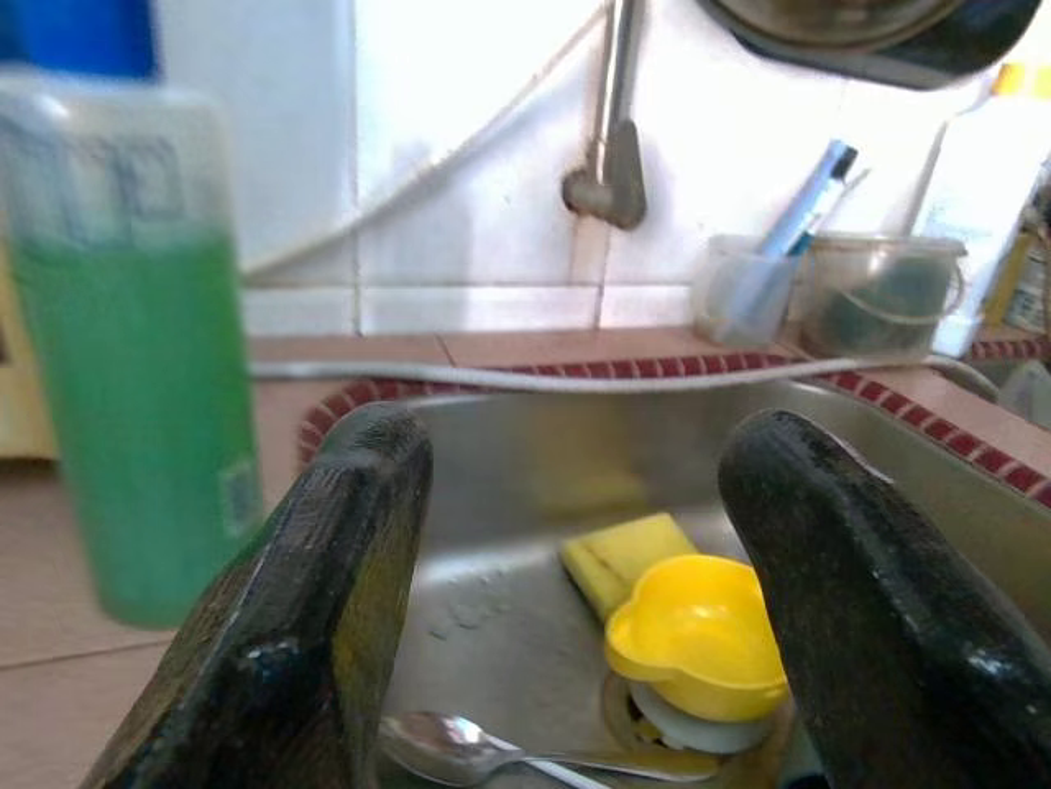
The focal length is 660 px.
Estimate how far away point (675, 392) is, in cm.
47.3
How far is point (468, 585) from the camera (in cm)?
45.7
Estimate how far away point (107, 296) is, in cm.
17.0
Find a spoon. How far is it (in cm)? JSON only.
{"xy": [436, 747], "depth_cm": 36.0}
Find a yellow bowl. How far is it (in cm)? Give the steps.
Location: (692, 633)
Endpoints: (666, 561), (711, 719)
Size in the image = sqrt((711 - 666)^2 + (719 - 561)^2) = 164 px
Real size ≈ 9.7 cm
Depth = focal length * real size / size in the image = 660 * 9.7 / 164 = 39.0 cm
